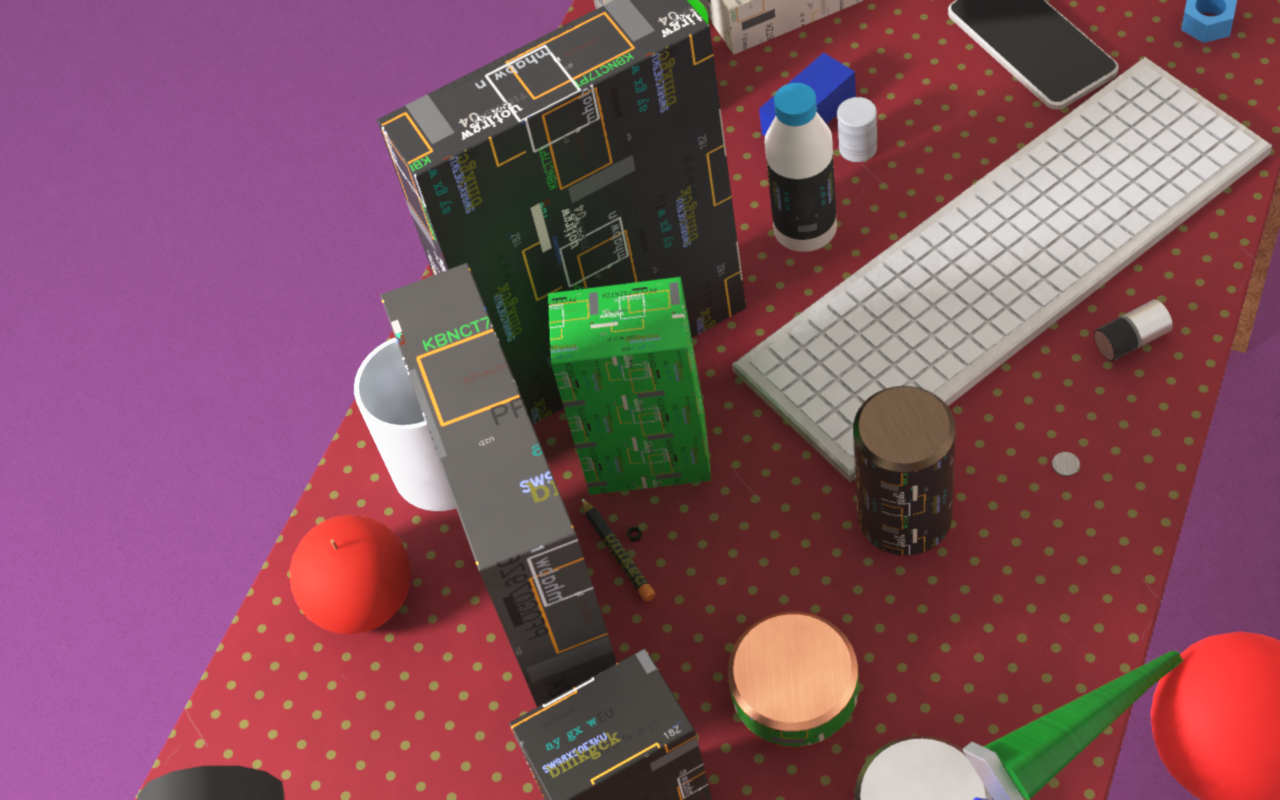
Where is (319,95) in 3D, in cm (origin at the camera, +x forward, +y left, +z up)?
(281.4, 49.2, 46.7)

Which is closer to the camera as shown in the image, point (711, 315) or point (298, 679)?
point (298, 679)

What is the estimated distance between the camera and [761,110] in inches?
57.79

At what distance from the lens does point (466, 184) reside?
44.85 inches

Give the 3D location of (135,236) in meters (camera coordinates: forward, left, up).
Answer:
(2.704, 0.744, 0.241)

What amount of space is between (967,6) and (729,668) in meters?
0.64

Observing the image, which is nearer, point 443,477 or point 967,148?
point 443,477

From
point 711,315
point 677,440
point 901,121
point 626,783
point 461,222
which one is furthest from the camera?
point 901,121

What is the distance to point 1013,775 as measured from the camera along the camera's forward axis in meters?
0.75

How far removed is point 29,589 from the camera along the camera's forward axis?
239.5 cm

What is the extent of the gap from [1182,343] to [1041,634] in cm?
26.0

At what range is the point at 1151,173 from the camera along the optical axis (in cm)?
140.3

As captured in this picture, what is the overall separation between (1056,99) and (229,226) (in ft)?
5.06

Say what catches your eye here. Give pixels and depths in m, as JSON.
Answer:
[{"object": "cylinder", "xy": [857, 129], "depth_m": 1.432}, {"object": "battery", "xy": [1133, 330], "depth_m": 1.319}]

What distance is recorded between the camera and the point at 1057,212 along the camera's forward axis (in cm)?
139.7

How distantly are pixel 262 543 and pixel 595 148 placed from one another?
1.34 m

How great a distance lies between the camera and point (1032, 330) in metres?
1.34

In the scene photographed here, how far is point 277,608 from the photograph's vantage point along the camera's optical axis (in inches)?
51.58
